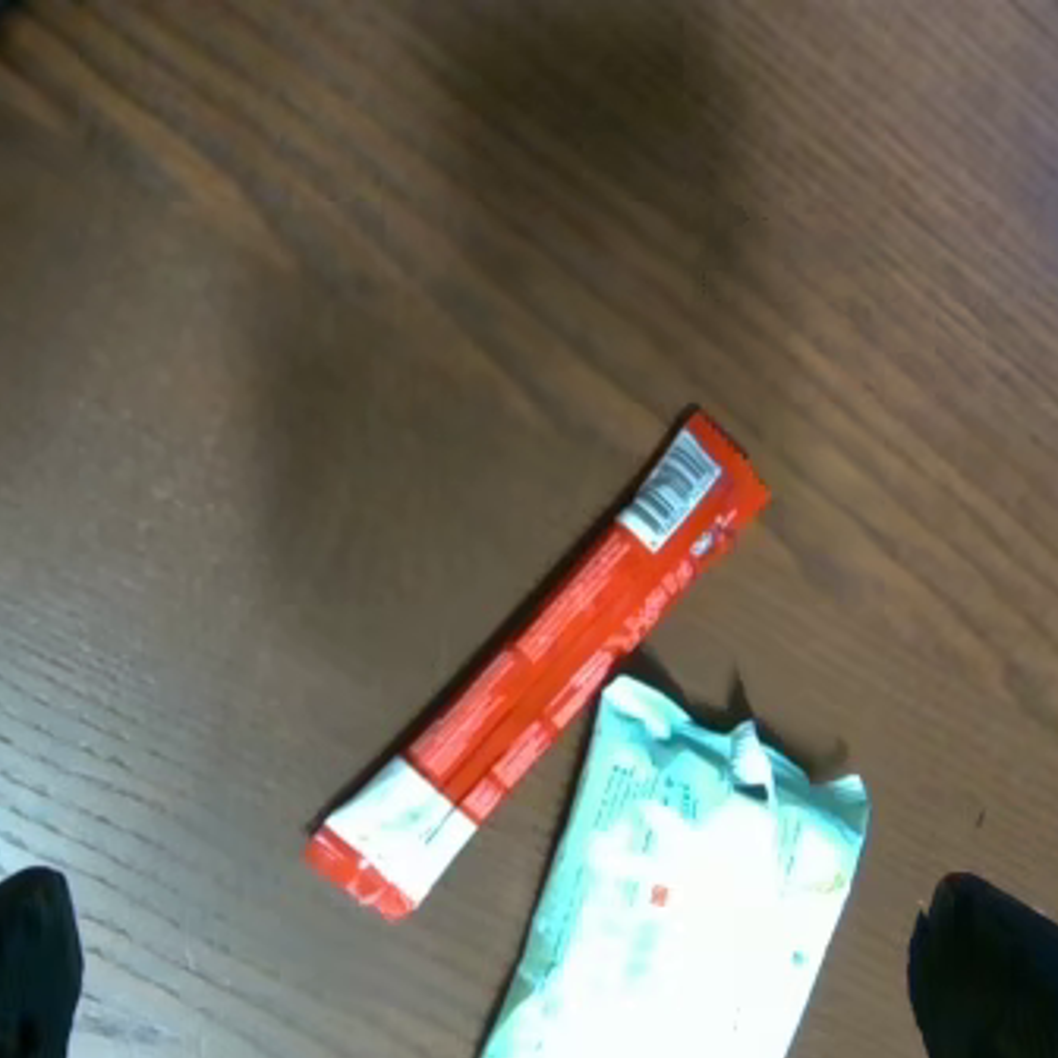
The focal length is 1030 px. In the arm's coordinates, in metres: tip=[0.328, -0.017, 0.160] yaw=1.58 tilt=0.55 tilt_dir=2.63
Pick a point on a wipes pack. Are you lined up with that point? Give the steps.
Wipes pack: pixel (710, 848)
Going straight down, the gripper lands at: (288, 707)
Offset right in the image ≈ 0.101 m
Offset up in the image ≈ -0.034 m
Image right, in the arm's axes = (cos(yaw), sin(yaw)) = (cos(1.58), sin(1.58)) = (-0.009, 1.000)
Image up, in the arm's axes = (-sin(yaw), cos(yaw)) = (-1.000, -0.009)
Move = offset right × image right + offset up × image up = 0.101 × (-0.009, 1.000) + (-0.034) × (-1.000, -0.009) = (0.033, 0.101) m
Goal = tip + move = (0.328, -0.017) + (0.033, 0.101) = (0.361, 0.084) m
Length of the move = √(0.033² + 0.101²) = 0.106 m
Lined up (within 0.02 m)? 0.106 ≥ 0.02, so no
